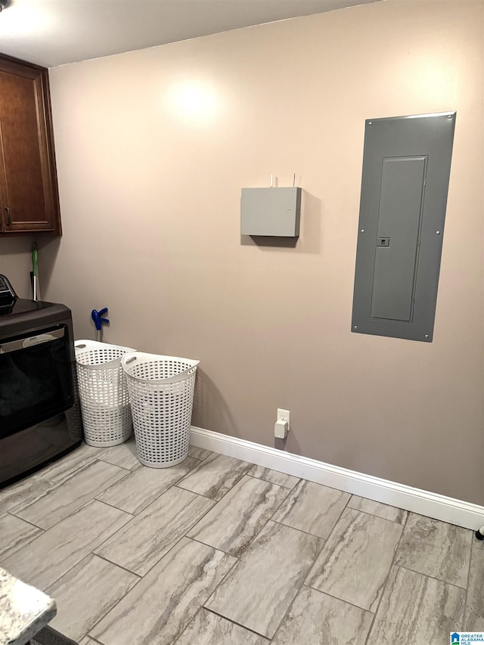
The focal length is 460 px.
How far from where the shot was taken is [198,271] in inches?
100

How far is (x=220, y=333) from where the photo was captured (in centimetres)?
256

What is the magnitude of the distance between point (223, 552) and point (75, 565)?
60 cm

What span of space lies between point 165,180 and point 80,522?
1.79 meters

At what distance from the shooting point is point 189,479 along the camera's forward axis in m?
2.44

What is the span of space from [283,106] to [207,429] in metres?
1.81

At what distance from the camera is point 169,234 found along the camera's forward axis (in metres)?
2.59

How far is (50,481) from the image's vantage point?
94.3 inches

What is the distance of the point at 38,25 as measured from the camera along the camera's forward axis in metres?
2.13

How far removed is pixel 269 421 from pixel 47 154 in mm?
2124

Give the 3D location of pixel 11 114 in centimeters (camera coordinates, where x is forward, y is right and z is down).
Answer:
(260, -131, -119)

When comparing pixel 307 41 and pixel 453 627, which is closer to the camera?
pixel 453 627

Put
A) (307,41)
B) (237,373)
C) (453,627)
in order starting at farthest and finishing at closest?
(237,373) → (307,41) → (453,627)

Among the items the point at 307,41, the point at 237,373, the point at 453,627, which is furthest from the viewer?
the point at 237,373

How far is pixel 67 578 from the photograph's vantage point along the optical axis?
1.77 m

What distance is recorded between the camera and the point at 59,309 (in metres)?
2.52

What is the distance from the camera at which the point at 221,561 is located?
1.87 m

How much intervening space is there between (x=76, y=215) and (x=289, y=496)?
6.94ft

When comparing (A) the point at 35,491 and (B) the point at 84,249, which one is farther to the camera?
(B) the point at 84,249

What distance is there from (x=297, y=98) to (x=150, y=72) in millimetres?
869

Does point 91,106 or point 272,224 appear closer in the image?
point 272,224

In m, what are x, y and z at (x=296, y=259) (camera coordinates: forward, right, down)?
(2.25, 0.27, -0.31)

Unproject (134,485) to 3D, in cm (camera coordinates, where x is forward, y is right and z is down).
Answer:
(237, -56, 85)
